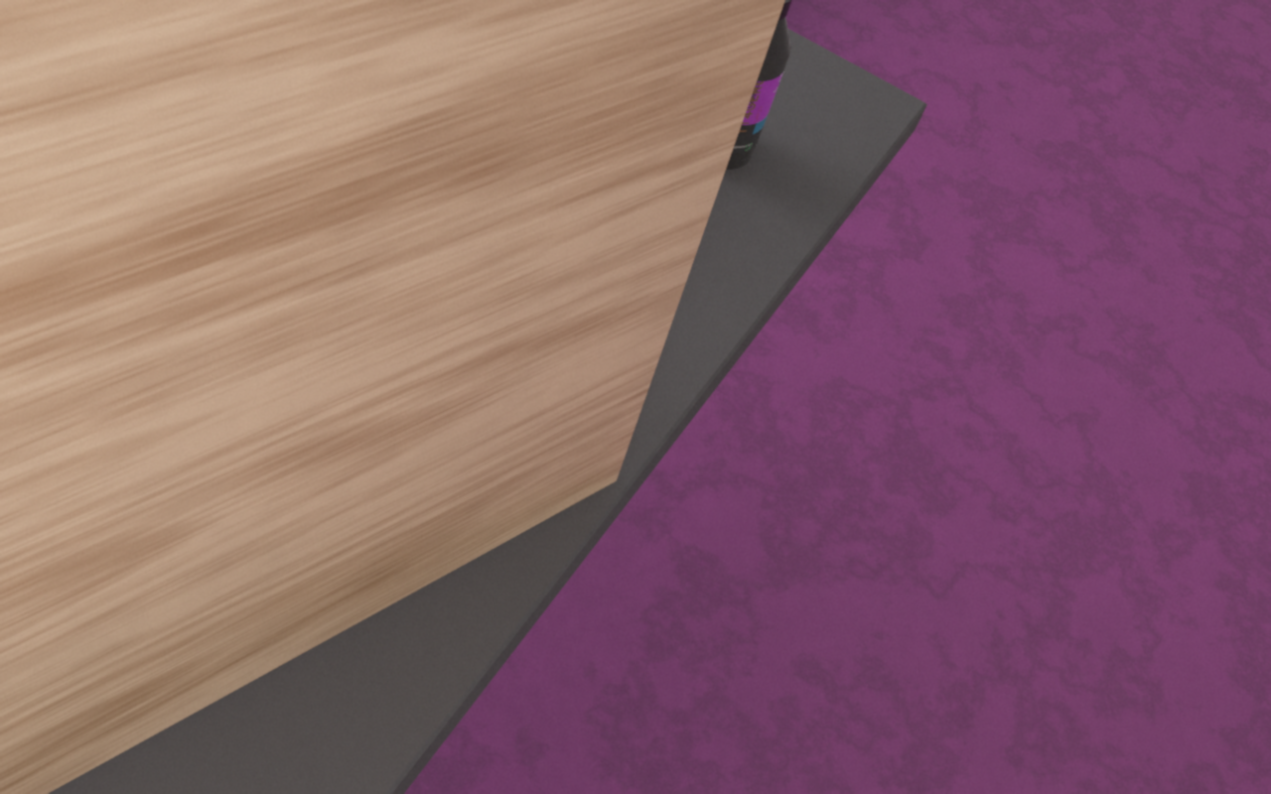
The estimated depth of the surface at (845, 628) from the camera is 139 centimeters.
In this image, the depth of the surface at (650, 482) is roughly 145 centimeters.
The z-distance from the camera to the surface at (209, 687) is 55 centimeters.
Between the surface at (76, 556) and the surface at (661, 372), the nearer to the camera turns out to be the surface at (76, 556).
